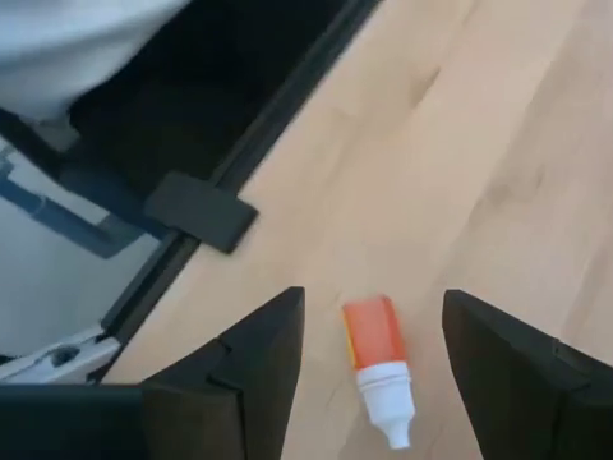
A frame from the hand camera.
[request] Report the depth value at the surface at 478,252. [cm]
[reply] 15.7 cm or so.
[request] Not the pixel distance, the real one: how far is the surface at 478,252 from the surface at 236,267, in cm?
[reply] It's about 10.4 cm.
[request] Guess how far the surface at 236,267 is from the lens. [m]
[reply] 0.190 m from the camera.
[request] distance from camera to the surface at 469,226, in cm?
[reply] About 16.3 cm from the camera.
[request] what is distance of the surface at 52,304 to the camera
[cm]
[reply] The camera is 101.0 cm from the surface at 52,304.
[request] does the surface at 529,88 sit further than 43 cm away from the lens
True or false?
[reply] false
